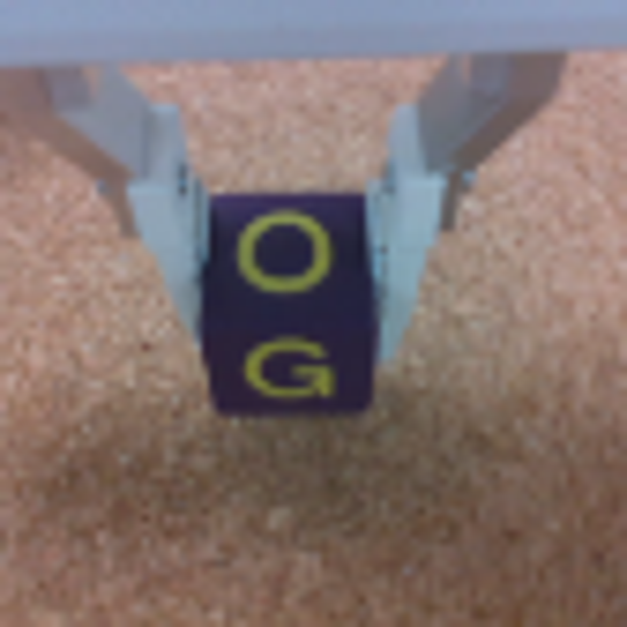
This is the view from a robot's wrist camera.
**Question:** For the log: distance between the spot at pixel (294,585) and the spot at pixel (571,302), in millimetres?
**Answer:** Approx. 117mm.

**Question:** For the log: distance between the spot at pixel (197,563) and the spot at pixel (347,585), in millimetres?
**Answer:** Approx. 36mm.

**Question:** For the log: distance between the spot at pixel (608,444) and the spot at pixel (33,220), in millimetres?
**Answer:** Approx. 187mm.

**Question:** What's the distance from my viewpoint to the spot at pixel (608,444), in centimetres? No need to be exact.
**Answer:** Approx. 21cm.

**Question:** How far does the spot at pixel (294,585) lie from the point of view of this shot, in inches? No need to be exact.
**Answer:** Approx. 7in.

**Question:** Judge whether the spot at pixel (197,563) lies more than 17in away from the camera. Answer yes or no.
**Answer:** No.

